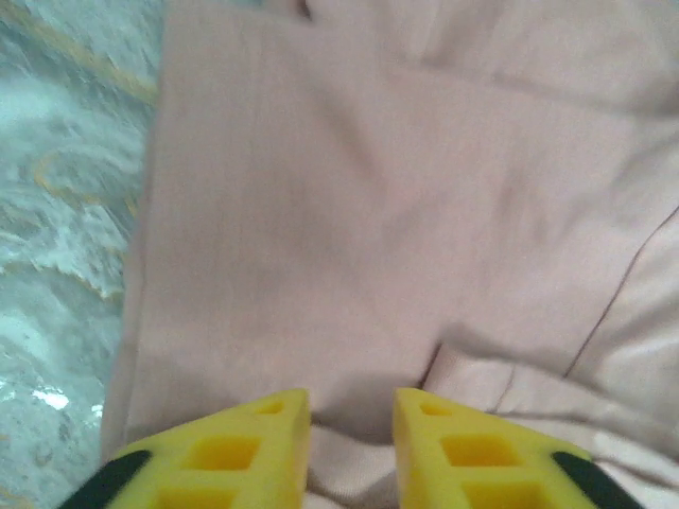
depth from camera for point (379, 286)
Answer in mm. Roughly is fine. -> 144 millimetres.
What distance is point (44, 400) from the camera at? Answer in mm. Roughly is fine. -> 120 millimetres.
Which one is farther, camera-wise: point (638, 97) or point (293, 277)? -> Point (638, 97).
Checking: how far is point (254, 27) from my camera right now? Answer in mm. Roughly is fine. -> 117 millimetres.
